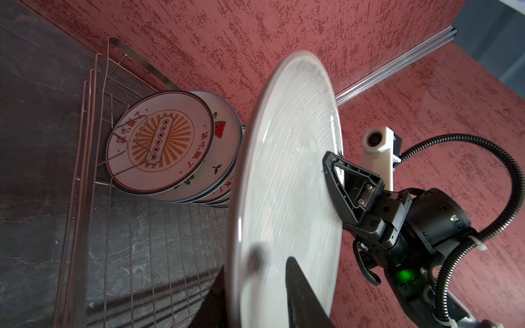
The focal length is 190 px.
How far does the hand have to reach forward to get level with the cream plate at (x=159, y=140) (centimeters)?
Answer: 22.9cm
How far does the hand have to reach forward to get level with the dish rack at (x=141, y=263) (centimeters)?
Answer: 13.0cm
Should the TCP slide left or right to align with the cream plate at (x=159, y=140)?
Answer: Left
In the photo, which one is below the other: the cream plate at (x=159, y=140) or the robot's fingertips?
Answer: The robot's fingertips
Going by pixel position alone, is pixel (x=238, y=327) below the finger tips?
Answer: Yes
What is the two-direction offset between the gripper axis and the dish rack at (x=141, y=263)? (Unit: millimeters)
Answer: Left 182mm and down 170mm
